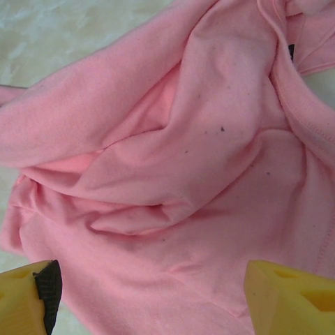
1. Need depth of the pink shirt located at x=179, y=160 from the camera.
approx. 0.179 meters
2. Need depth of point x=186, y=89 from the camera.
approx. 0.177 meters
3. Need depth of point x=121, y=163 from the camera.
approx. 0.187 meters
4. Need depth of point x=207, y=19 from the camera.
approx. 0.175 meters
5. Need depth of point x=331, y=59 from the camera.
approx. 0.197 meters
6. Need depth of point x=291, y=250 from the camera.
approx. 0.164 meters
